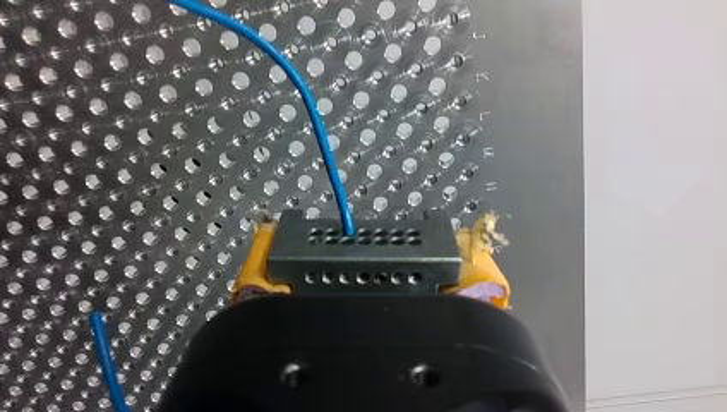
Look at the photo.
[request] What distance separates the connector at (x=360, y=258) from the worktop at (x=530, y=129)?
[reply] 19.2 cm
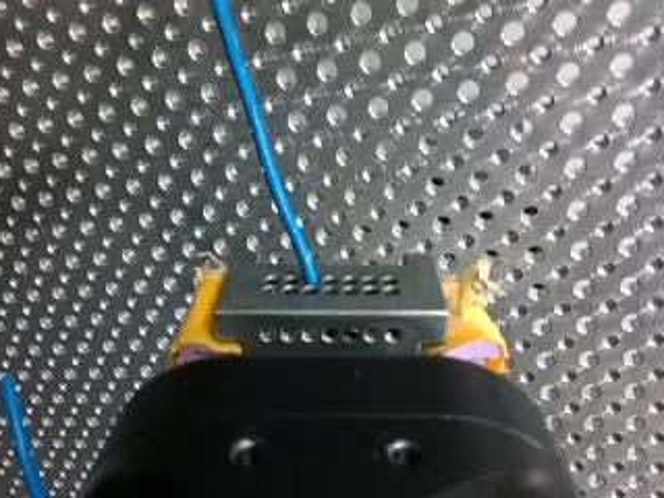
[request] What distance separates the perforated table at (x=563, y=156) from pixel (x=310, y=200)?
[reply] 12.0 cm
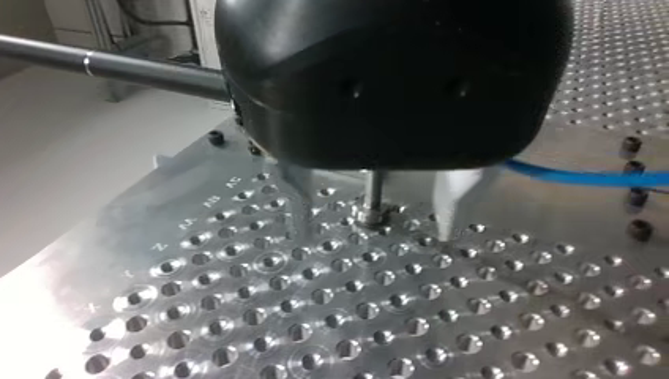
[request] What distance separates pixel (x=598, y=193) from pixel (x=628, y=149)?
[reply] 6.0 cm
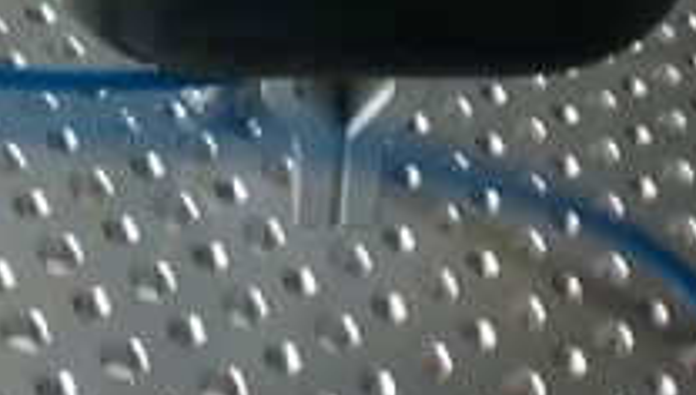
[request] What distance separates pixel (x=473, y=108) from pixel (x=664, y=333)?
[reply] 7.3 cm
